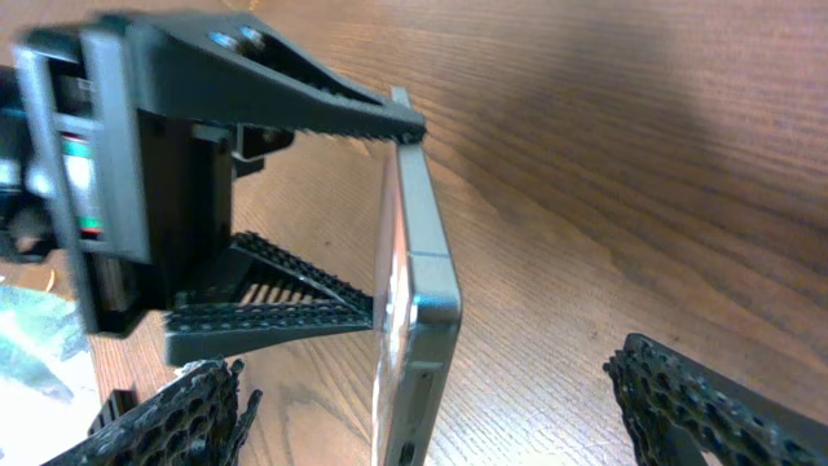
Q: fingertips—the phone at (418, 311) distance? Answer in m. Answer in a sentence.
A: The phone at (418, 311) is located 0.039 meters from the end effector's fingertips.
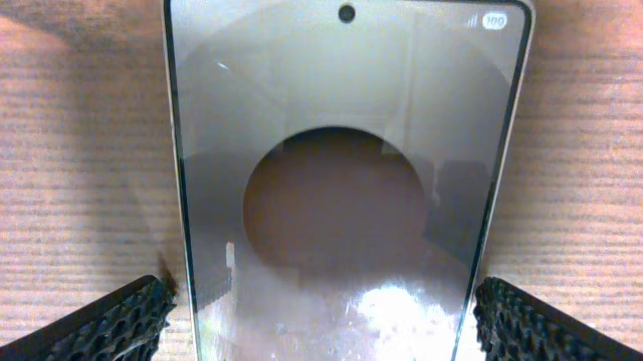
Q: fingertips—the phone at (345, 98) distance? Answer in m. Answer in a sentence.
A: The phone at (345, 98) is located 0.057 meters from the end effector's fingertips.
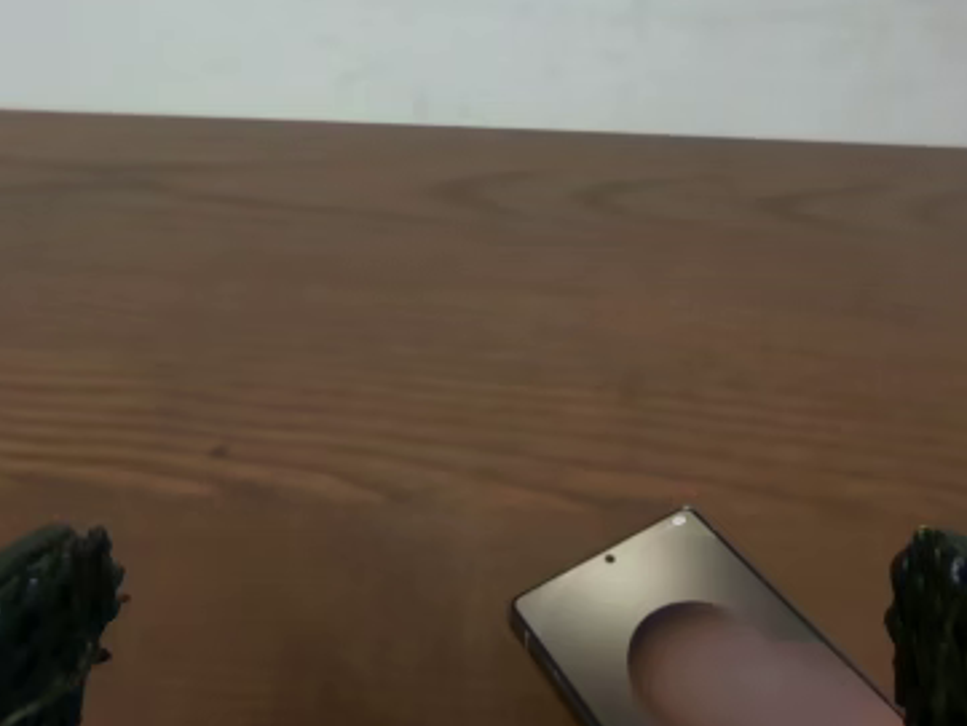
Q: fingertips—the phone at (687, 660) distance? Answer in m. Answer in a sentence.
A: The phone at (687, 660) is located 0.192 meters from the end effector's fingertips.
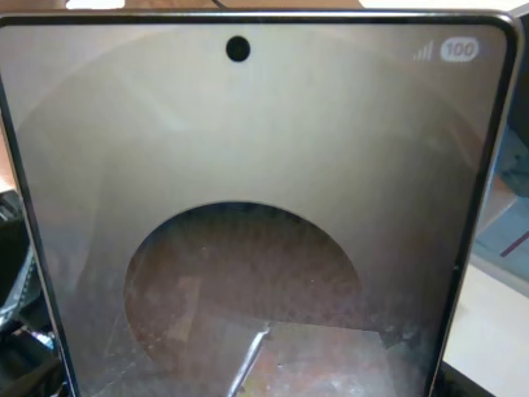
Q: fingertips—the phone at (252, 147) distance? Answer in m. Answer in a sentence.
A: The phone at (252, 147) is located 0.055 meters from the end effector's fingertips.
